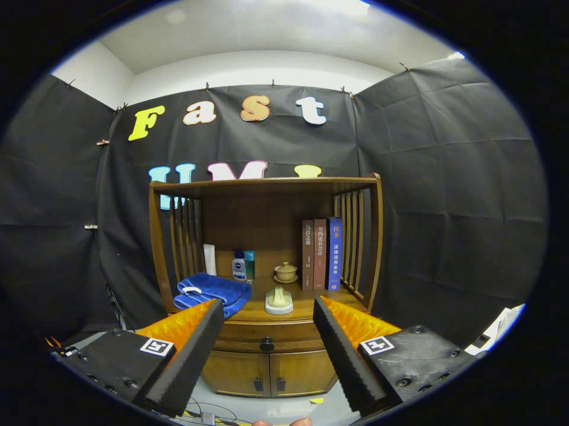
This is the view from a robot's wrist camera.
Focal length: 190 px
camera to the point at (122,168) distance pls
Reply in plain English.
Its depth is about 0.942 meters.
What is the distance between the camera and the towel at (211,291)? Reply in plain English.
The towel at (211,291) sits about 0.452 meters away.
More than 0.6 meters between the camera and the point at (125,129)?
Yes.
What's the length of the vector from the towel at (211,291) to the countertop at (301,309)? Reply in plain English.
0.248 meters
